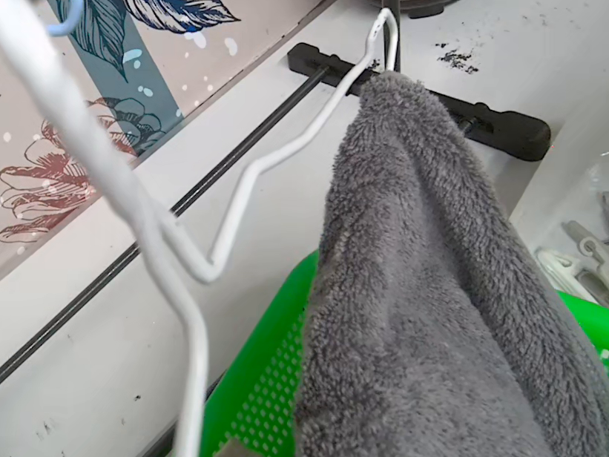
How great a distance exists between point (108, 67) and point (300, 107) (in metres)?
0.252

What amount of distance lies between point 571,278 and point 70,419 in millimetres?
441

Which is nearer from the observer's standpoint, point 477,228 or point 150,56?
point 477,228

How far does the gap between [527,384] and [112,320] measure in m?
0.413

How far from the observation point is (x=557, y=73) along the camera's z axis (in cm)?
60.5

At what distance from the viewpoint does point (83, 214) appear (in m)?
0.612

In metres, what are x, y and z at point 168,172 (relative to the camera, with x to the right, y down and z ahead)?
(-0.175, -0.068, 0.626)

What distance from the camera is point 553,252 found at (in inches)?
18.68

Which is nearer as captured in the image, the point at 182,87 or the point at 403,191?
the point at 403,191

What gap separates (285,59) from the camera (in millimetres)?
716

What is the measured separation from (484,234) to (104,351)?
1.324 ft

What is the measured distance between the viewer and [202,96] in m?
0.726

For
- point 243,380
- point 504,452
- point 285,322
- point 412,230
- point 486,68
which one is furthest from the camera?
point 486,68

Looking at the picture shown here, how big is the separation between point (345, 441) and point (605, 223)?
1.313 ft

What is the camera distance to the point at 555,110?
22.71 inches

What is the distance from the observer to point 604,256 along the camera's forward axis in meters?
0.465

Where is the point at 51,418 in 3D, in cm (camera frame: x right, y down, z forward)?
(-24.8, 17.9, 45.5)

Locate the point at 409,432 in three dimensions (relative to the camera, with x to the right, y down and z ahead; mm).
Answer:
(29, 58, 170)

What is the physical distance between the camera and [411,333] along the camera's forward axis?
193mm

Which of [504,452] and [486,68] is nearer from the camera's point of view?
[504,452]

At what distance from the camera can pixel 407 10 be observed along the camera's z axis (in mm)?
703

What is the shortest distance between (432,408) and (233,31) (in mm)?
644

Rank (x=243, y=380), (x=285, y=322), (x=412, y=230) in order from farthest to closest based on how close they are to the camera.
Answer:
1. (x=285, y=322)
2. (x=243, y=380)
3. (x=412, y=230)
